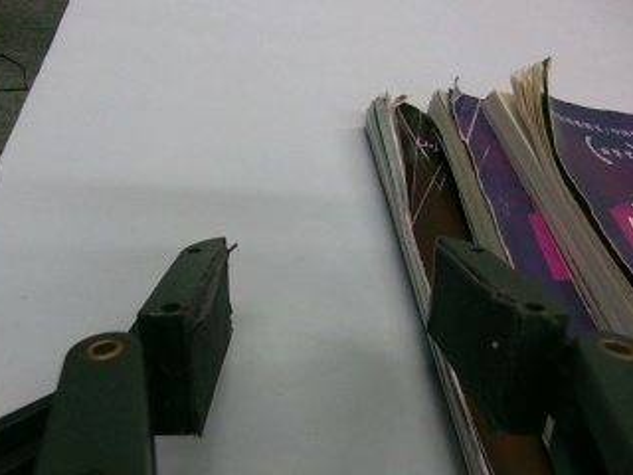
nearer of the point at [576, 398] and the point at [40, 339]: point at [576, 398]
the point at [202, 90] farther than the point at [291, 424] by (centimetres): 7
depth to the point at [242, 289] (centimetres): 12
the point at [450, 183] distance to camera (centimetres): 16
